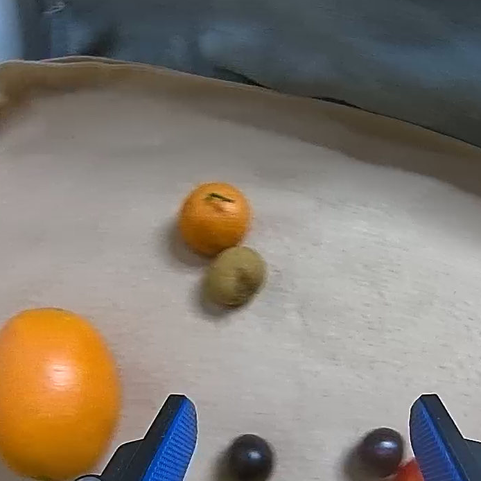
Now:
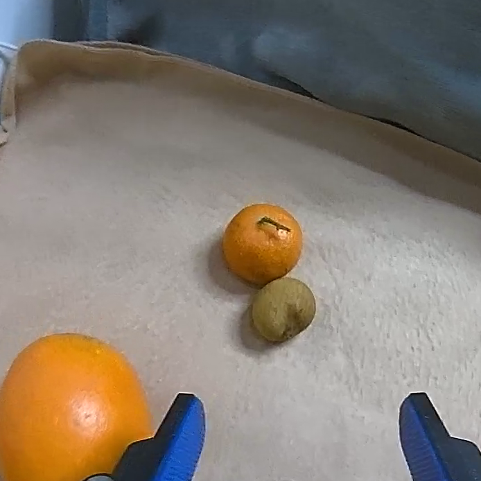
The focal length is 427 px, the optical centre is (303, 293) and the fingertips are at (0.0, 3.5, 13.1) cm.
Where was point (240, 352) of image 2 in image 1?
[200, 318]
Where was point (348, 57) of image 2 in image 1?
[285, 44]
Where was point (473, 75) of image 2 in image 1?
[400, 44]
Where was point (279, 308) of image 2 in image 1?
[231, 273]
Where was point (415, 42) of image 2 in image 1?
[340, 21]
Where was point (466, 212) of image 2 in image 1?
[413, 175]
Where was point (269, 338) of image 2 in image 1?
[225, 303]
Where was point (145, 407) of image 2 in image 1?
[117, 374]
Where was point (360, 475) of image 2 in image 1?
[321, 428]
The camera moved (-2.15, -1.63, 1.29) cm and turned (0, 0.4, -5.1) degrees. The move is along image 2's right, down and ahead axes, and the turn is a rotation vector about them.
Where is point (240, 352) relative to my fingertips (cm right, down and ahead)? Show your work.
Same point in image 1: (200, 318)
Lens distortion: small
With the camera's turn undone = (200, 318) rotated by (0, -0.4, 5.1) degrees = (195, 309)
Disparity in x = 195 - 240 = -45 px
Pixels from centre = 195 - 303 = -108 px
Depth = (focal length · move right - pixels from centre · move ahead) / disparity = (427 · (-2.15) - (-108) · 1.29) / (-45) = (-918.05 - (-139.32)) / (-45) = -778.73 / (-45) = 17.3 cm
Right of the camera = (x - centre x) · depth / focal length = (240 - 303) · 17.3 / 427 = -2.6 cm
Down from the camera = (y - centre y) · depth / focal length = (352 - 293) · 17.3 / 427 = 2.4 cm
Offset = (right, down, depth) - fingertips = (-2.6, 2.4, 17.3) - (0.0, 3.5, 13.1) = (-2.6, -1.1, 4.2) cm
Between the fingers? no
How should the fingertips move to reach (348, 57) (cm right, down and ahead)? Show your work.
Same point in image 1: (285, 44)
Lens distortion: too large to triangulate
Depth ≈ 19.0 cm
Right of the camera ≈ 2.3 cm
Down from the camera ≈ -11.9 cm
Offset = (right, down, depth) - fingertips = (2.3, -11.9, 19.0) - (0.0, 3.5, 13.1) = (2.3, -15.4, 5.9) cm
Between the fingers? no
